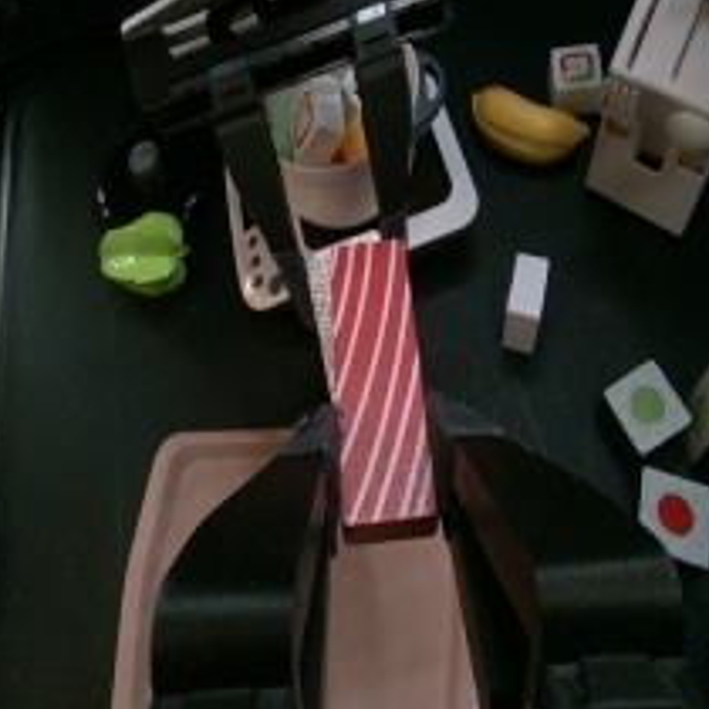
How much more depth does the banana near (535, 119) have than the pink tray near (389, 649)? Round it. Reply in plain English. My estimate is 13 centimetres.
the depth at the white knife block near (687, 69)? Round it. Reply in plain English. Maybe 33 centimetres.
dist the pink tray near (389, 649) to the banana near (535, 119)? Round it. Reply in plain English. roughly 33 centimetres
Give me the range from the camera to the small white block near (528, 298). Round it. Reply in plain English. That's 36 centimetres.
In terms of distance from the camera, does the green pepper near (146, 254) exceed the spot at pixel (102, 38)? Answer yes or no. no
